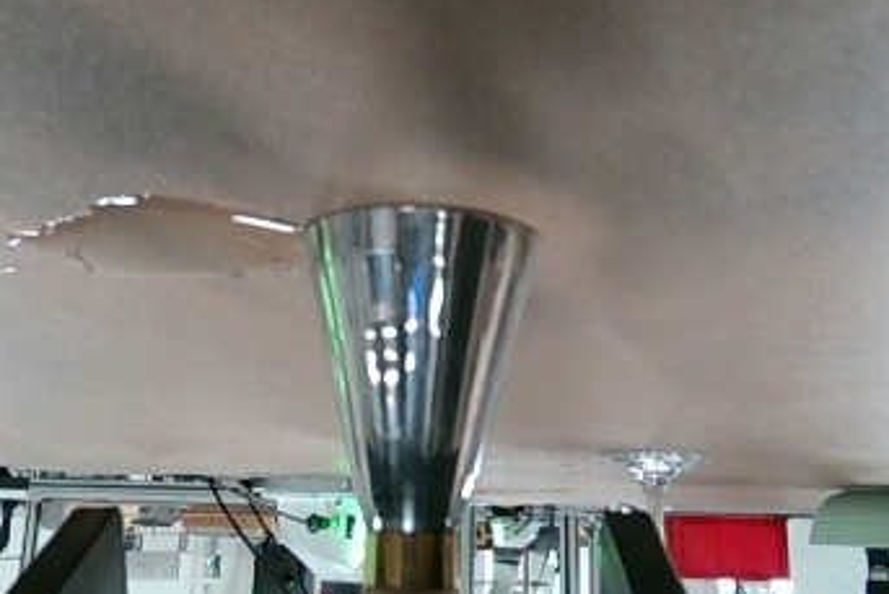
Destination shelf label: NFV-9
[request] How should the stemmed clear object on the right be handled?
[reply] It should be grasped gently and kept steady, as it appears to be made of glass and could break.
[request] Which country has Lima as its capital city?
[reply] Peru
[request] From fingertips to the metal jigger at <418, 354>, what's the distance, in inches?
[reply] 1.6 in, roughly.
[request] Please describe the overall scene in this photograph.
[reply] The view appears upside down, with a brownish surface filling the upper part and a shiny, tapered metal object in the centre. Transparent items rest on the surface to either side, and two dark gripper fingers show at the lower edge. Behind them is a cluttered room with cables, metal framing and a red panel.
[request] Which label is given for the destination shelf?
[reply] The destination shelf label is NFV-9.
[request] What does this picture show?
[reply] The picture shows a shiny, tapered metal vessel against a brownish surface, with transparent items nearby and a cluttered workspace in the background.
